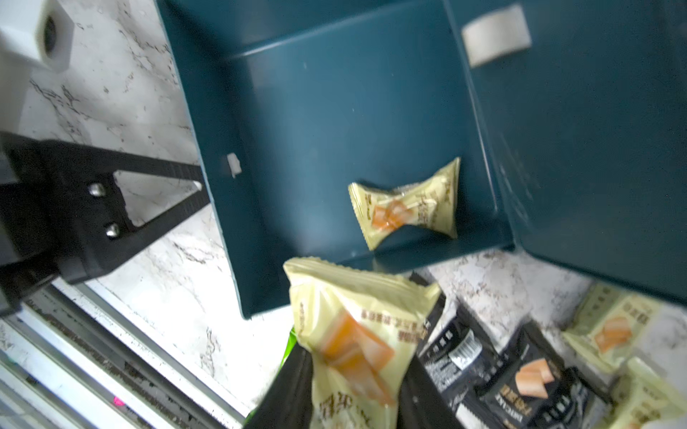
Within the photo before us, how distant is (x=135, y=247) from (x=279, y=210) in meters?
0.096

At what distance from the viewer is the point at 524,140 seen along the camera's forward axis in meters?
0.107

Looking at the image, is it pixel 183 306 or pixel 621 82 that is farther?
pixel 183 306

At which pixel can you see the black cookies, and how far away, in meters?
(527,379), 0.199 meters

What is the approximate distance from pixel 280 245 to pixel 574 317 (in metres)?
0.265

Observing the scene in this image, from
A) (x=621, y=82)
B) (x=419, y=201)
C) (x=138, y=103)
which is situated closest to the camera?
(x=621, y=82)

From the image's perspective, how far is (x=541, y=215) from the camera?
0.360 ft

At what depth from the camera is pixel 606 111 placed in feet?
0.238

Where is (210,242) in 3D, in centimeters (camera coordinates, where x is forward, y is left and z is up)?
(20.5, 11.5, -2.3)

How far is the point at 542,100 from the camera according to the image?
0.092 meters

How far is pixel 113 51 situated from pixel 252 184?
154 millimetres

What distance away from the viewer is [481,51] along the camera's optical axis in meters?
0.088

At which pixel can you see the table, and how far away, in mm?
(179, 297), 207 mm

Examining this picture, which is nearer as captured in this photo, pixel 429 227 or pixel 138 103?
pixel 429 227

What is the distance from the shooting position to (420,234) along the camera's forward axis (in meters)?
0.195

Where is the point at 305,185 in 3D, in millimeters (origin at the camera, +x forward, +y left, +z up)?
(203, 34, 22)

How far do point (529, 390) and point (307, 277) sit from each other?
0.236 metres

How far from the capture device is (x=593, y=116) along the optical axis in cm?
7.7

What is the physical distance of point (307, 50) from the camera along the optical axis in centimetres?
19.7
